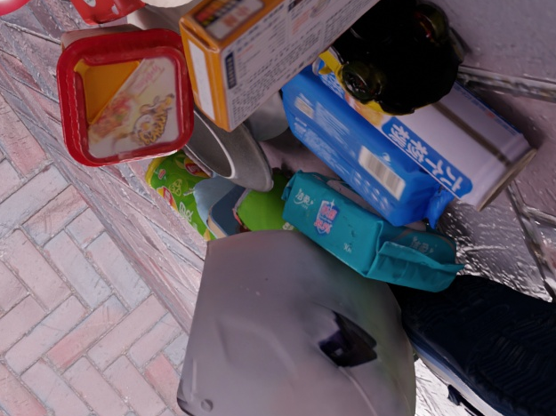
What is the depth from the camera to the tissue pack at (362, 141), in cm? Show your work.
Edge pixels: (284, 85), (436, 223)
Physical span across the line of sight ~ 14.5 cm
Span in pixels = sqrt((436 - 284)**2 + (223 - 85)**2) = 205 px
Focal length ~ 820 px
Depth = focal length * physical span / span in pixels = 820 * 14.5 / 205 = 58.0 cm
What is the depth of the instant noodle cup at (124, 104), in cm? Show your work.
Edge pixels: (123, 25), (123, 162)
Physical span across the line of sight ~ 12.3 cm
Span in pixels = 162 - 25 = 137 px
Depth = focal length * physical span / span in pixels = 820 * 12.3 / 137 = 73.6 cm
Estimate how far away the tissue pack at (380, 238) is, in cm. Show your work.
Edge pixels: (282, 196), (453, 279)
Physical span across the line of sight ~ 15.3 cm
Span in pixels = sqrt((453 - 282)**2 + (279 - 196)**2) = 190 px
Depth = focal length * physical span / span in pixels = 820 * 15.3 / 190 = 66.0 cm
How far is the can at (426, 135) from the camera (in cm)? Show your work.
Edge pixels: (323, 52), (496, 197)
Physical span across the line of sight ~ 13.8 cm
Span in pixels = sqrt((496 - 323)**2 + (197 - 52)**2) = 226 px
Depth = focal length * physical span / span in pixels = 820 * 13.8 / 226 = 50.1 cm
